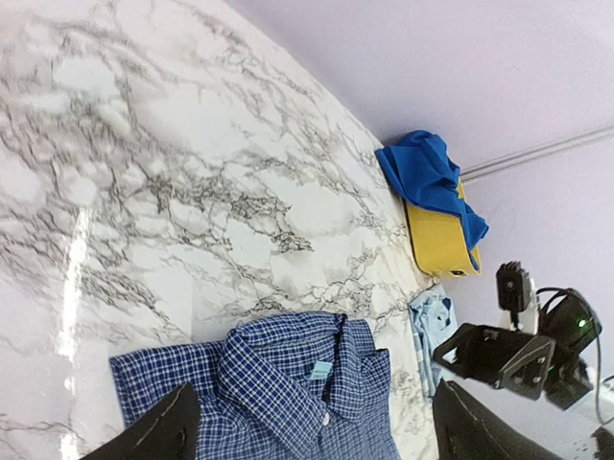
What is the position of the collar relative to the gripper's fingertip point, as x, y, z in metres with camera axes x right, y down, z forward?
Answer: -0.023, 0.069, 0.117
